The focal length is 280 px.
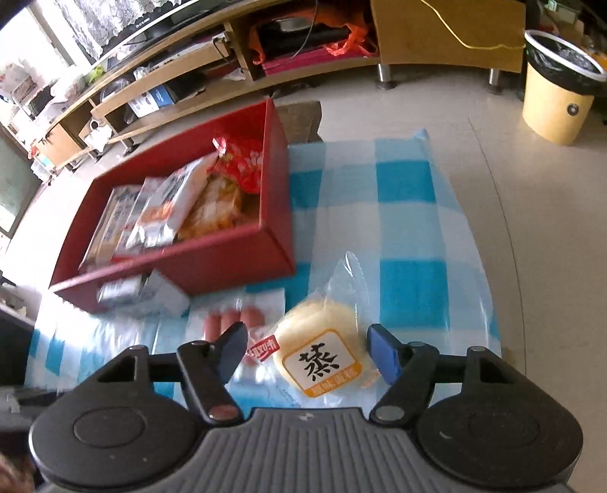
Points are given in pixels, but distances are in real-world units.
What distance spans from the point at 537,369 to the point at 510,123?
655 mm

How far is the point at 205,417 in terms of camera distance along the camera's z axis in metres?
0.055

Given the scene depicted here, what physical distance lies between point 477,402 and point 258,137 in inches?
12.59

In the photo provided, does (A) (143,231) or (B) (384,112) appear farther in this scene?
(B) (384,112)

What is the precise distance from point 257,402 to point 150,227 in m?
0.173

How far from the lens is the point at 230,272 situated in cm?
21.2

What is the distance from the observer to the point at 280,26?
62.4 cm

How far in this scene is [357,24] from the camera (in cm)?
58.1

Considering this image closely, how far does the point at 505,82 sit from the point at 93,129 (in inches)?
67.14

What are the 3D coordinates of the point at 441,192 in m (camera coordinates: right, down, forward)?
(0.125, -0.066, 0.236)

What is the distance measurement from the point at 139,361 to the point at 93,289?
0.210 m

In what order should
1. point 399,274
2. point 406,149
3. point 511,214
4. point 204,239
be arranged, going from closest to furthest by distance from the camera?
point 204,239 → point 399,274 → point 406,149 → point 511,214

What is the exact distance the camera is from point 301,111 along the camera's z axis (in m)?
0.386

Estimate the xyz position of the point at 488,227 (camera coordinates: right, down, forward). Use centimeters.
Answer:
(35.9, -7.2, 47.3)

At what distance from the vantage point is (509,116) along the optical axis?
1.920ft

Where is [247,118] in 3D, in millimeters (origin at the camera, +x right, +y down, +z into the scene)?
(-65, -161, 280)

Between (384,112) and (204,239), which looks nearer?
(204,239)

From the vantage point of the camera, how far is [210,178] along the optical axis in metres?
0.280

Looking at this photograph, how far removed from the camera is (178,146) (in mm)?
293

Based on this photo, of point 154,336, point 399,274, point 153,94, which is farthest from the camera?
point 153,94

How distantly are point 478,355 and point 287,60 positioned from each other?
86.5 centimetres

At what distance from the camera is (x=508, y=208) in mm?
478

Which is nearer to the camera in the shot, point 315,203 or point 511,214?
point 315,203
